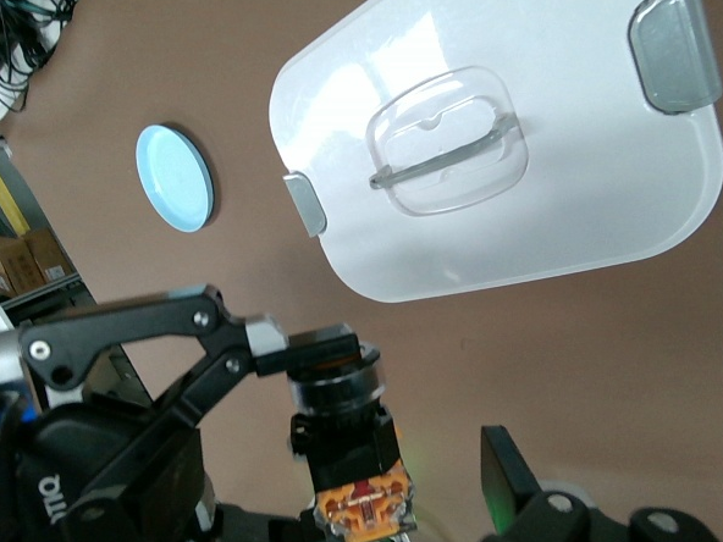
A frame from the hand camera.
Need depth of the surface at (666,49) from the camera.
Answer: Around 25.2cm
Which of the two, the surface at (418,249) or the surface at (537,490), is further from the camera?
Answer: The surface at (418,249)
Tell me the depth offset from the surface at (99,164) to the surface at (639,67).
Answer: Around -70.7cm
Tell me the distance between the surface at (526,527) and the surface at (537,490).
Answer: Around 2.2cm
